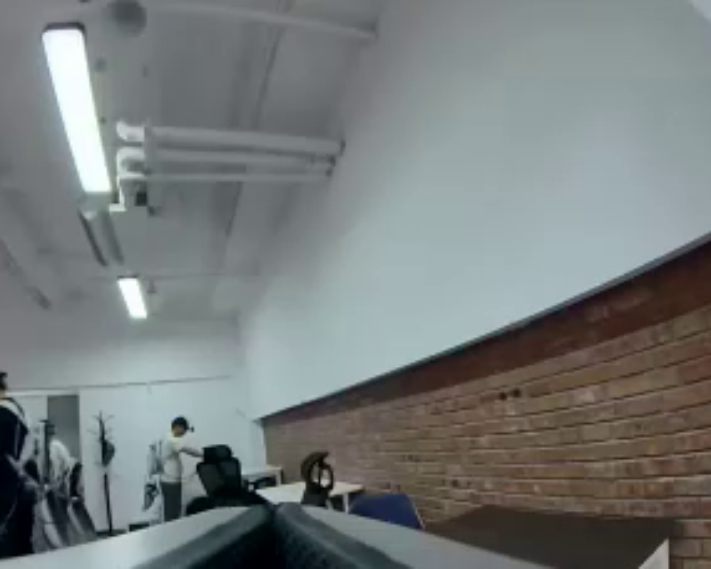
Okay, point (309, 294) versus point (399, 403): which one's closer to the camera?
point (399, 403)

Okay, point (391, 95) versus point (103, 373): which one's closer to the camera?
point (391, 95)

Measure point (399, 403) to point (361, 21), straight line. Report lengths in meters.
about 2.13 m

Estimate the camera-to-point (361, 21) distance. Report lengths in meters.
about 1.89 m

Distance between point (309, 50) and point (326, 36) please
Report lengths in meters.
about 0.13 m

